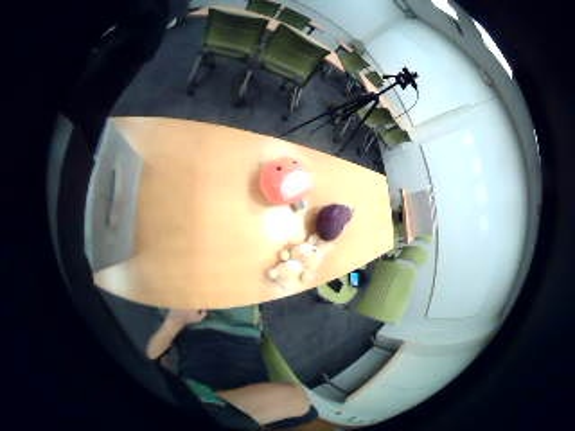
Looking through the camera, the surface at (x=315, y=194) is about 16.0 inches away.
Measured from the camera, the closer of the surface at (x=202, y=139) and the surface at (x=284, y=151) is the surface at (x=202, y=139).
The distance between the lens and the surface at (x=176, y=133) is 8.4 inches.
